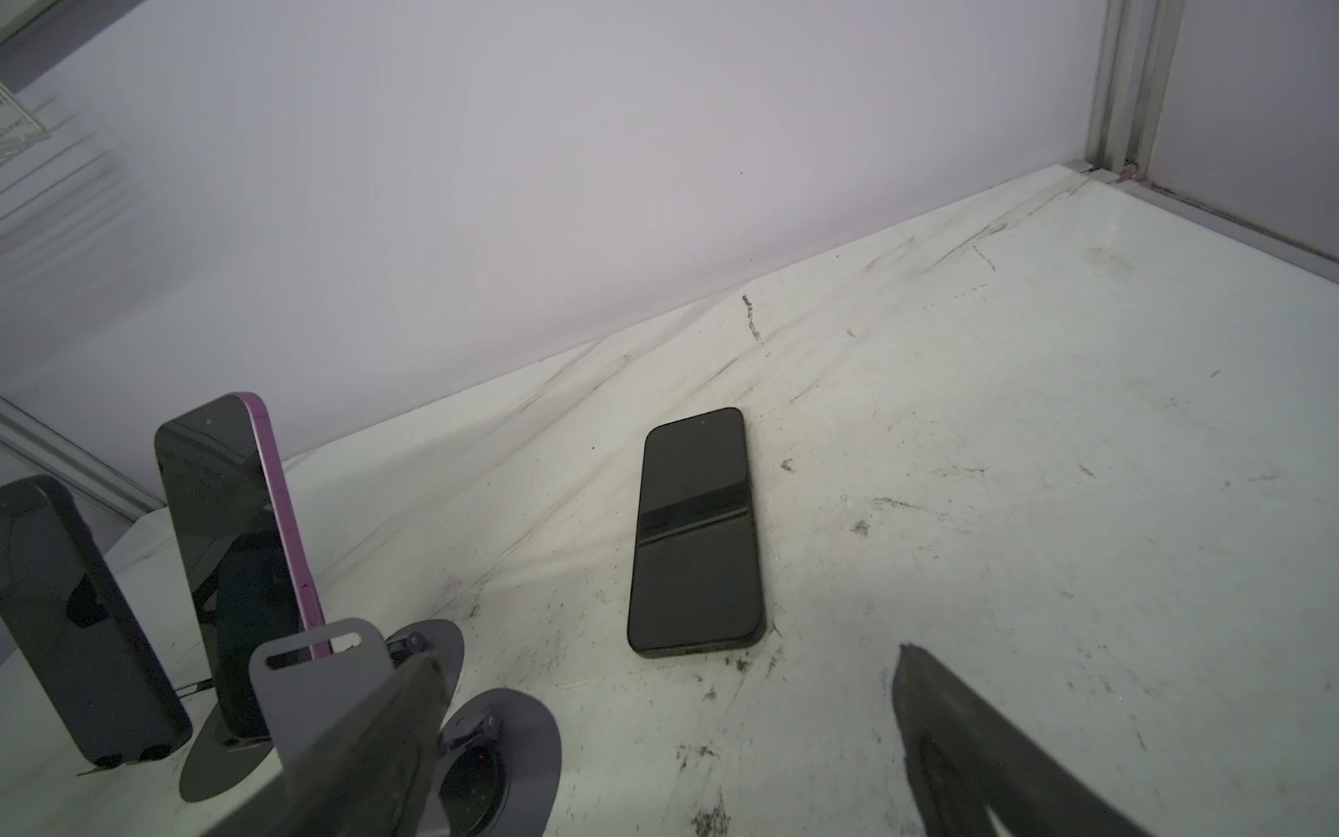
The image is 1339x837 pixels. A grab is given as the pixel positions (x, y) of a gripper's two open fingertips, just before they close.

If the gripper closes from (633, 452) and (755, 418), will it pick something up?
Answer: No

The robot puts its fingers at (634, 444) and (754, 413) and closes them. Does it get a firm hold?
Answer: No

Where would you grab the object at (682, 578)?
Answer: [[627, 530], [771, 502]]

